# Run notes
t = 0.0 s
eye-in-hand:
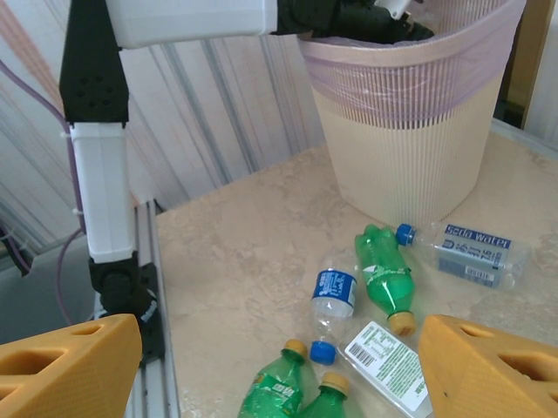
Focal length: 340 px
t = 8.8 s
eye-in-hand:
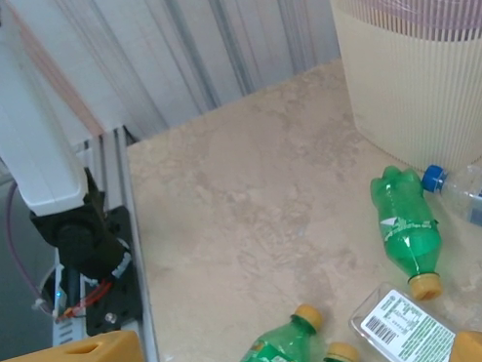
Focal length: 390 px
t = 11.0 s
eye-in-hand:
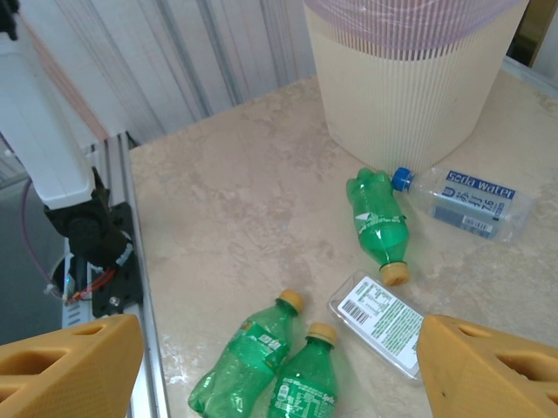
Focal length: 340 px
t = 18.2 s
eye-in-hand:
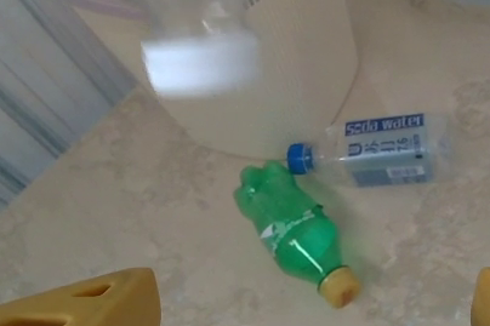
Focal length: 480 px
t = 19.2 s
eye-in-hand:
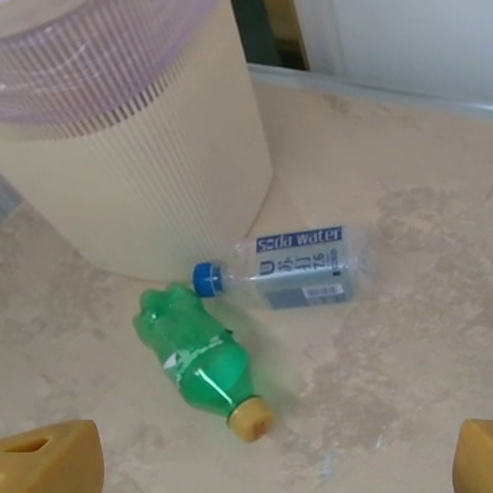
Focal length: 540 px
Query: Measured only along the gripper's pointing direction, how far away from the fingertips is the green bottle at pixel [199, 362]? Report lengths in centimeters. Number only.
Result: 25.4
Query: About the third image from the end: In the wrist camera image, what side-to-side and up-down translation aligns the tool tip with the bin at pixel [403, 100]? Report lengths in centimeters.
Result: 14.4 to the right / 0.3 up
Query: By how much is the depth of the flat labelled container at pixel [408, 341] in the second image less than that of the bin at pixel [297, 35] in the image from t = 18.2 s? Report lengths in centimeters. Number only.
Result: 9.1
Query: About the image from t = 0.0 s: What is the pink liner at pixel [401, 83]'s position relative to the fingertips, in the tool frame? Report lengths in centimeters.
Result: 13.1 to the right / 2.5 up / 32.8 forward
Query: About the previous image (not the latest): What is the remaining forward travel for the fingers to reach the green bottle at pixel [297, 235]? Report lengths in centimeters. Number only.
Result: 24.5
